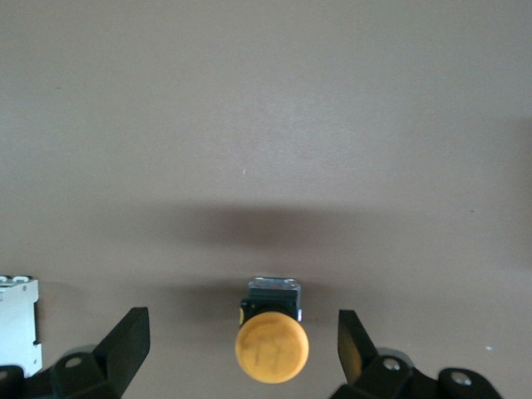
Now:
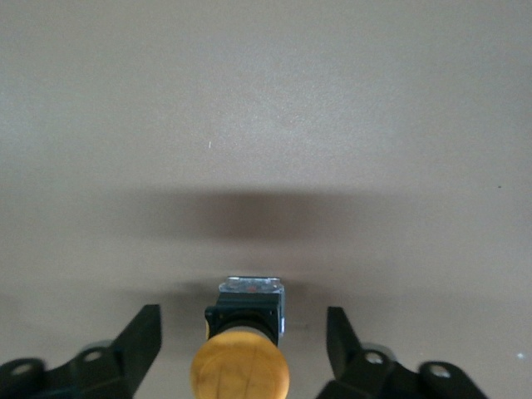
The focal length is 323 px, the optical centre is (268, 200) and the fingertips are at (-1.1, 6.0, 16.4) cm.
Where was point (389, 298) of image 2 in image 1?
[383, 297]
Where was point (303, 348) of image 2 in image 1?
[313, 336]
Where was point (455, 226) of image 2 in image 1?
[438, 241]
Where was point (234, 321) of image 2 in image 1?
[266, 308]
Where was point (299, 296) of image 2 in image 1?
[310, 294]
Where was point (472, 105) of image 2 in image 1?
[452, 147]
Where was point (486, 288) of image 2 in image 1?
[462, 292]
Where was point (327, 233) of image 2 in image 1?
[335, 244]
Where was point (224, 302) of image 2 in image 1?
[255, 296]
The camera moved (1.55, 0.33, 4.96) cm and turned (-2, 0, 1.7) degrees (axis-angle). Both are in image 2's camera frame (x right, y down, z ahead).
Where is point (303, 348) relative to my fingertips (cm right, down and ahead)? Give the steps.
In image 1: (313, 336)
Lens distortion: small
Corrected for the turn = (313, 336) rotated by (2, 0, -1.7) degrees = (316, 322)
Disparity in y = 322 - 348 = -26 px
Pixels from centre = 322 - 200 = 122 px
Depth = (focal length * move down - pixels from centre * move ahead) / disparity = (323 * 0.33 - 122 * 4.96) / (-26) = (106.59 - 605.12) / (-26) = -498.53 / (-26) = 19.2 cm
Right of the camera = (x - centre x) * depth / focal length = (303 - 268) * 19.2 / 323 = 2.1 cm
Down from the camera = (y - centre y) * depth / focal length = (348 - 200) * 19.2 / 323 = 8.8 cm
From the fingertips = (right, down, depth) - fingertips = (2.1, 8.8, 19.2) - (-1.1, 6.0, 16.4) = (3.2, 2.8, 2.8) cm
Between the fingers? no
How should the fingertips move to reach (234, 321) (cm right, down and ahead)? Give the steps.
In image 1: (266, 308)
Lens distortion: small
Corrected for the turn = (266, 308) rotated by (2, 0, -1.7) degrees = (269, 296)
Disparity in x = 269 - 234 = 35 px
Pixels from centre = 269 - 268 = 1 px
Depth = (focal length * move right - pixels from centre * move ahead) / disparity = (323 * 1.55 - 1 * 4.96) / 35 = (500.65 - 4.96) / 35 = 495.69 / 35 = 14.2 cm
Right of the camera = (x - centre x) * depth / focal length = (234 - 268) * 14.2 / 323 = -1.5 cm
Down from the camera = (y - centre y) * depth / focal length = (321 - 200) * 14.2 / 323 = 5.3 cm
From the fingertips = (right, down, depth) - fingertips = (-1.5, 5.3, 14.2) - (-1.1, 6.0, 16.4) = (-0.4, -0.7, -2.2) cm
Between the fingers? yes
